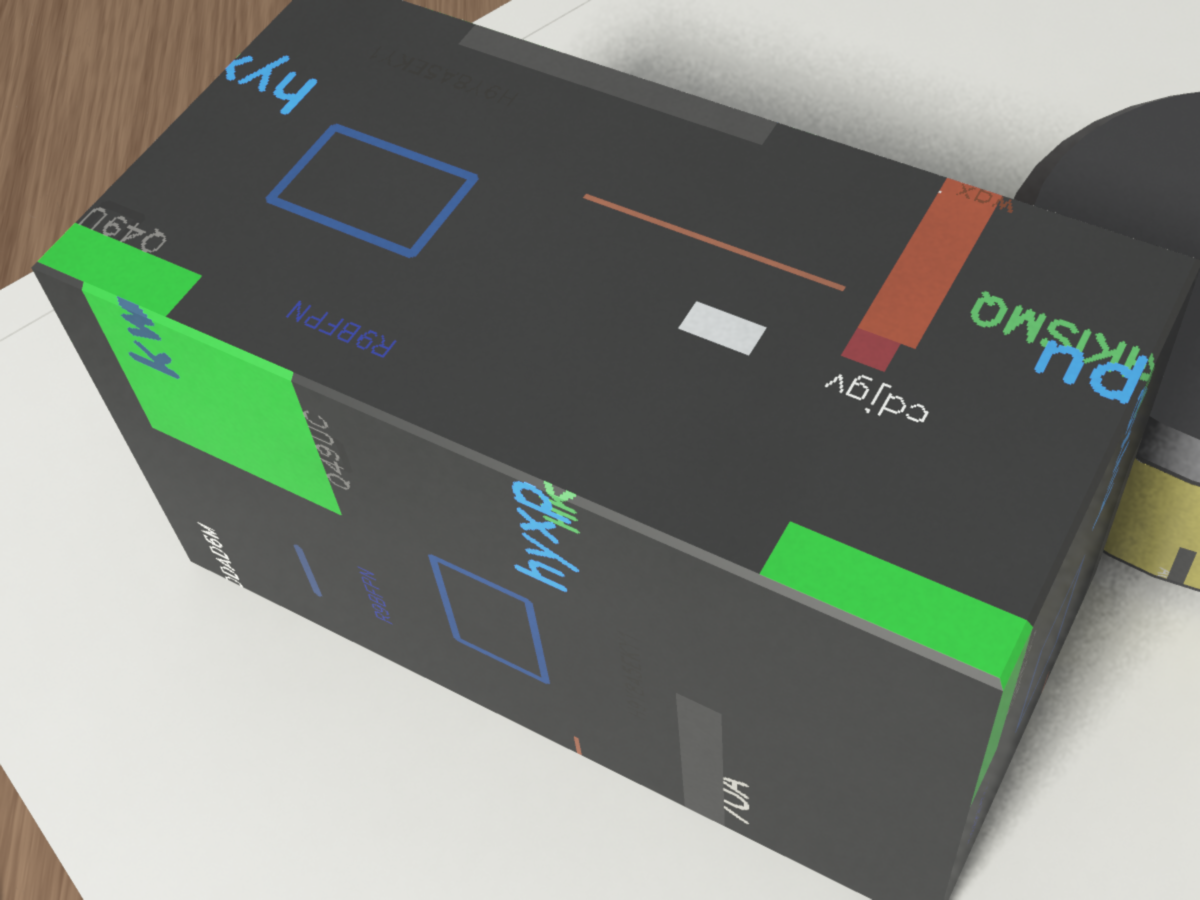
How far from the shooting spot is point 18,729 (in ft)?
0.833

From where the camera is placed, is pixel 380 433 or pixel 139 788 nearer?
pixel 380 433

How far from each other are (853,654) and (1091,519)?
37mm

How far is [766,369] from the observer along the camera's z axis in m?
0.189

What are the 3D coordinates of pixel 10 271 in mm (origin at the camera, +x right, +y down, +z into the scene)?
(-361, -109, 979)

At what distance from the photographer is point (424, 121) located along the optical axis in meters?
0.218

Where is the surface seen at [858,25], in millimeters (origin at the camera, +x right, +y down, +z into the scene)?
(54, -89, 335)

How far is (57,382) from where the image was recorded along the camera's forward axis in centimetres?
29.5

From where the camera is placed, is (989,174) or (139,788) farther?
(989,174)

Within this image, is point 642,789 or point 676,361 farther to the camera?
point 642,789

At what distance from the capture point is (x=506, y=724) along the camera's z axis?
248mm

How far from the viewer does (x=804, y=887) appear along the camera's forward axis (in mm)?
230

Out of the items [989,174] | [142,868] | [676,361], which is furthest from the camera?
[989,174]

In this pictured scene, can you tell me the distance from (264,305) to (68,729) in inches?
3.61

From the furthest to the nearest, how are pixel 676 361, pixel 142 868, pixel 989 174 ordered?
pixel 989 174 → pixel 142 868 → pixel 676 361

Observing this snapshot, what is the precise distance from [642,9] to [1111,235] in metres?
0.170

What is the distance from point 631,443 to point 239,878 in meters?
0.101

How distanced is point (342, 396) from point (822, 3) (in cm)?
19.0

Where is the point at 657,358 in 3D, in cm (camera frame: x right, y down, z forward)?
(0.7, -1.1, 19.1)

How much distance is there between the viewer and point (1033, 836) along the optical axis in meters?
0.231

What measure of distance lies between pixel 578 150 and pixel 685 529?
0.202 ft

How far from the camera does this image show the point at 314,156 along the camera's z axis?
0.216 meters

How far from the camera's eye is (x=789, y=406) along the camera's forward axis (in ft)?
0.610
